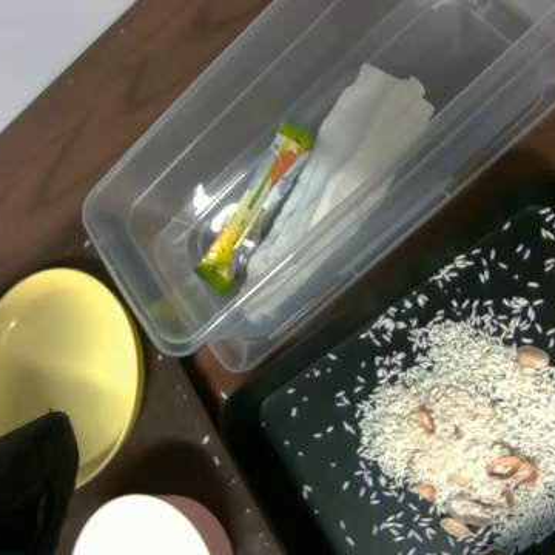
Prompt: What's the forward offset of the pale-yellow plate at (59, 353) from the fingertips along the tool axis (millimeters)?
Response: About 295 millimeters.

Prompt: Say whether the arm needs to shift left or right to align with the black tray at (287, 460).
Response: Hmm, left.

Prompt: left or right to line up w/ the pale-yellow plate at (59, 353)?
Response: Left!

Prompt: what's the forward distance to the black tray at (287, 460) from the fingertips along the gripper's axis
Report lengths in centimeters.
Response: Around 20 centimeters forward.

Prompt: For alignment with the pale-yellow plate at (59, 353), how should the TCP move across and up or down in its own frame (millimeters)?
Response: Shift 227 millimeters left and 173 millimeters down.

